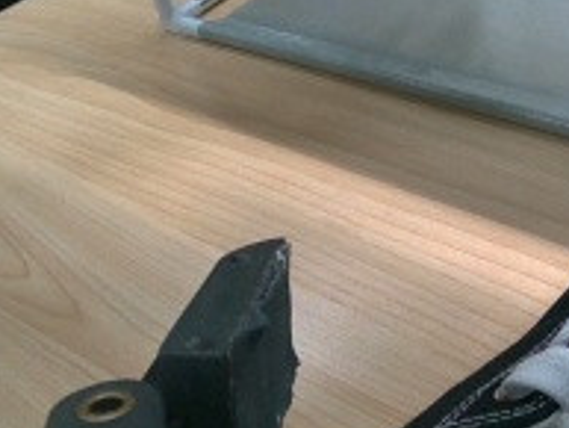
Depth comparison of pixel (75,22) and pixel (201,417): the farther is pixel (75,22).
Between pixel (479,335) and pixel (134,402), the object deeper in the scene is pixel (479,335).
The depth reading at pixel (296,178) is 29.9cm.
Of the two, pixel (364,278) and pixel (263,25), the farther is pixel (263,25).
